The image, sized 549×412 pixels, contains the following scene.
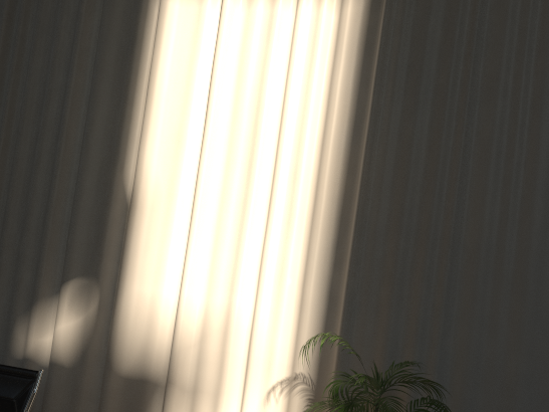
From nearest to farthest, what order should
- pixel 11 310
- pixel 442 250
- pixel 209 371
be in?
pixel 442 250
pixel 209 371
pixel 11 310

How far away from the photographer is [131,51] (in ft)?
25.5

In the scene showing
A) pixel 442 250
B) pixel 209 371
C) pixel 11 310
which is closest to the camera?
pixel 442 250

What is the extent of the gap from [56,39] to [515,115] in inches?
159

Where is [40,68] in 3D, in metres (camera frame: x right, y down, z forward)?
(-2.08, -1.21, 8.10)

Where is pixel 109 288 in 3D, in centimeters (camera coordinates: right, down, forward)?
(-141, 71, 756)

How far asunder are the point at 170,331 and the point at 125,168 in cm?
146

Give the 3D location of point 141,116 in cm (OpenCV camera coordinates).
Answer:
(-115, -76, 775)

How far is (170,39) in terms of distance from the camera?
7.69 metres

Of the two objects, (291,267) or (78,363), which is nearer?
(291,267)

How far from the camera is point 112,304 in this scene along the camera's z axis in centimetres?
755

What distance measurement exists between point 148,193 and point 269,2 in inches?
73.7

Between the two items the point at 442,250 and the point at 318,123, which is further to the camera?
the point at 318,123

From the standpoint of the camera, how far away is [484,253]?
21.5ft

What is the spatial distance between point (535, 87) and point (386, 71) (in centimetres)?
116

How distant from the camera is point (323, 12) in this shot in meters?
7.27

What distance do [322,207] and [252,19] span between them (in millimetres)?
1711

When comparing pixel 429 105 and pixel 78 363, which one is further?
pixel 78 363

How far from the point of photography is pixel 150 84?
25.0ft

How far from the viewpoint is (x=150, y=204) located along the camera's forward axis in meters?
7.52

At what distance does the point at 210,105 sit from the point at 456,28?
6.76 feet

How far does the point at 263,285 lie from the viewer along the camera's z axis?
23.1 feet

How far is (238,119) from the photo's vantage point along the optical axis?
737cm
